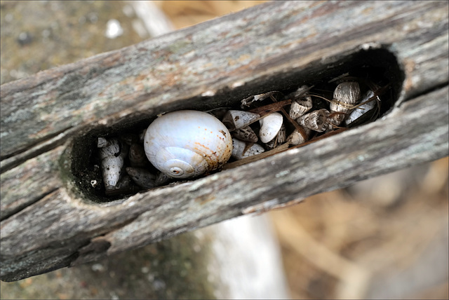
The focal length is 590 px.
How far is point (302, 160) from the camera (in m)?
0.161
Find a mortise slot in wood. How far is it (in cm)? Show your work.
Pixel: (281, 85)
Edge pixels: (71, 169), (399, 65)
Size in pixels = √((399 − 71)² + (169 − 65)²) = 344 px
True size ≈ 10.2 cm
Depth = focal length × true size / size in pixels = 590 × 10.2 / 344 = 17.5 cm
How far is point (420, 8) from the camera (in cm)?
15.8
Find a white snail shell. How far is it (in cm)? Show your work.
Pixel: (187, 144)
Edge pixels: (144, 144), (231, 143)
Size in pixels = √((231 − 144)² + (144 − 143)²) = 87 px
True size ≈ 2.6 cm
Depth = focal length × true size / size in pixels = 590 × 2.6 / 87 = 17.6 cm
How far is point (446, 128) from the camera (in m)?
0.158
